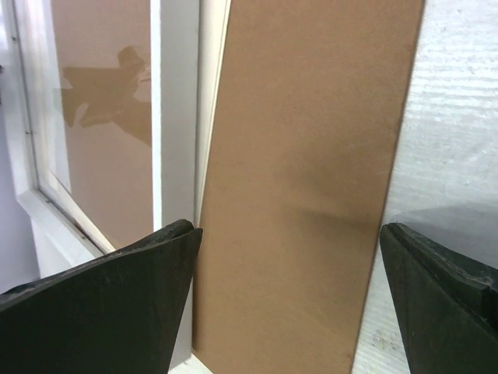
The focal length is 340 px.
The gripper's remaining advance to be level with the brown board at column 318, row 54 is 6.7 cm.
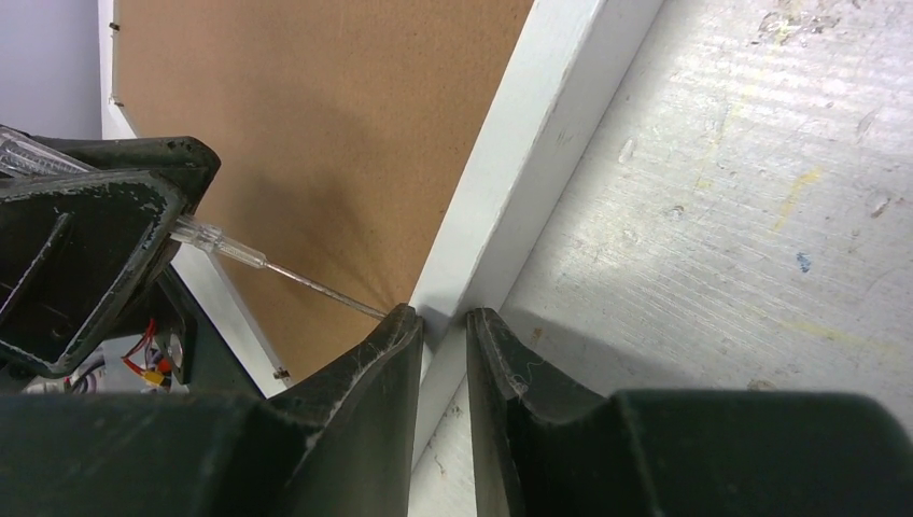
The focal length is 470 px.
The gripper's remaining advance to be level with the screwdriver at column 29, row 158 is 3.8 cm.
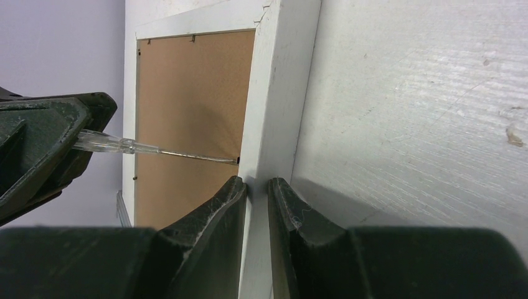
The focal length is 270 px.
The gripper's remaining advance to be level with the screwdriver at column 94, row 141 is 2.5 cm.
